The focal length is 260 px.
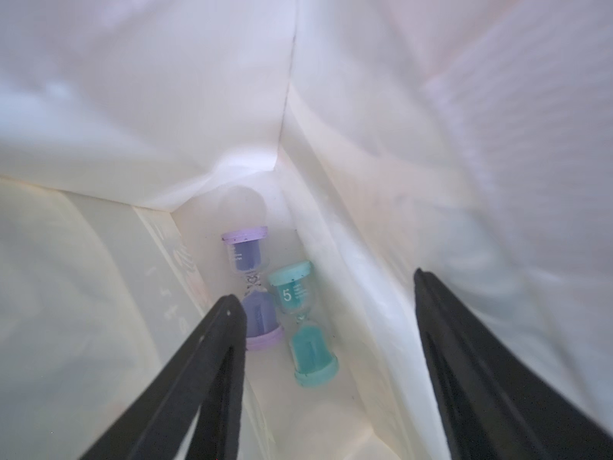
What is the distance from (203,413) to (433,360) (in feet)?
0.231

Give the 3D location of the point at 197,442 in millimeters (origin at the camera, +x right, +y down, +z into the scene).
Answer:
(-30, 54, 70)

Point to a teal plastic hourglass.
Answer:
[304,325]

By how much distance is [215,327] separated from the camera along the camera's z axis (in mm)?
76

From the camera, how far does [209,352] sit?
0.233ft

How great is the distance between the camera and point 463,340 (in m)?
0.067

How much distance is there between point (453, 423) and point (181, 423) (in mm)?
71

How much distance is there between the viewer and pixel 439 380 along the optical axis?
0.079m

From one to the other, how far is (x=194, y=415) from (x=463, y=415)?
0.071 meters

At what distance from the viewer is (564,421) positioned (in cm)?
4.7

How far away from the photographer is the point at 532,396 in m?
0.052

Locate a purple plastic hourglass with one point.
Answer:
(251, 292)

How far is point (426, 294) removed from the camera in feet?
0.275

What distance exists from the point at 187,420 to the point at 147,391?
0.48 inches

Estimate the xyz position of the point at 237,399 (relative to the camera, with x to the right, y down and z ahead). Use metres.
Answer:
(-0.022, 0.050, 0.081)

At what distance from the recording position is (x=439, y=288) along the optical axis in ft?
0.274

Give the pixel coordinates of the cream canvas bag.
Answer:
[55,279]
